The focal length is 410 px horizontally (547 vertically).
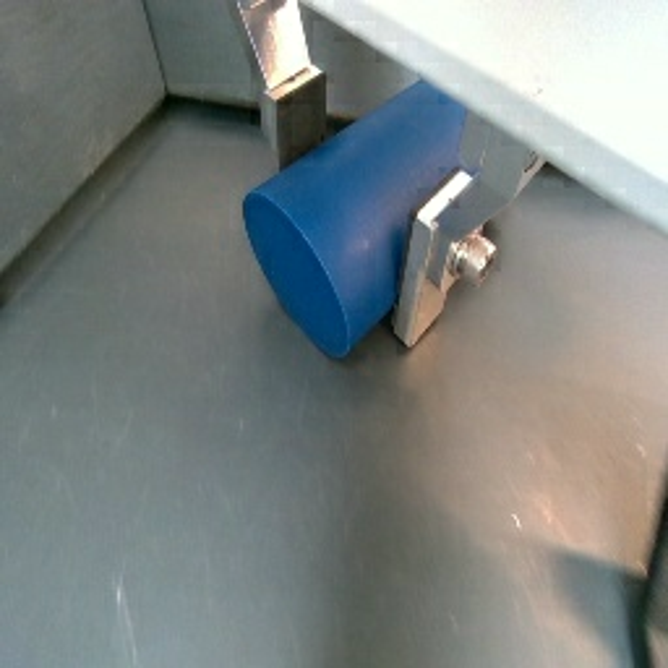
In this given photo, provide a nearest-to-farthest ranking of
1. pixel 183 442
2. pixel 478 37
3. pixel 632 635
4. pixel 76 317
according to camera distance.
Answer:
1. pixel 478 37
2. pixel 632 635
3. pixel 183 442
4. pixel 76 317

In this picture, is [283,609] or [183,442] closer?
[283,609]

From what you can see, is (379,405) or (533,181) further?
(533,181)

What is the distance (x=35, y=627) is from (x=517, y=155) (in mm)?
140

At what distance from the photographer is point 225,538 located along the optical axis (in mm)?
105

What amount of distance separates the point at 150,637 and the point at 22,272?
0.395ft

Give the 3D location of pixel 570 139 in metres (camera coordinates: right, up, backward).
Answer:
(0.038, 0.023, -0.063)

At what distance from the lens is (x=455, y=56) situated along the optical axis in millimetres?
70

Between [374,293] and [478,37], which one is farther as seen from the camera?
[374,293]

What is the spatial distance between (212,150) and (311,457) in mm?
141

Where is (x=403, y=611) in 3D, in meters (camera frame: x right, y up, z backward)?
(0.018, -0.049, -0.096)

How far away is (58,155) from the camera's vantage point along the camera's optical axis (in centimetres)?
16.9

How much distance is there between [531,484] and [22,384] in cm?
15.7

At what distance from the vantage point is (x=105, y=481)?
0.11m

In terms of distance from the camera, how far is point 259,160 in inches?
7.85

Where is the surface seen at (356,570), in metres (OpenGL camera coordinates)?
(0.007, -0.044, -0.101)

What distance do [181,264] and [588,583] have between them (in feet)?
0.50

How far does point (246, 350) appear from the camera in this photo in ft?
0.45

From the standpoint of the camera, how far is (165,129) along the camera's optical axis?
216 millimetres

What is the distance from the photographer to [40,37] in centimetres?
17.3

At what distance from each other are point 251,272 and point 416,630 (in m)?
0.11

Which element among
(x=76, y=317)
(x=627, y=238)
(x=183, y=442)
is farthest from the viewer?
(x=627, y=238)

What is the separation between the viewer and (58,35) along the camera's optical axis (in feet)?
0.59
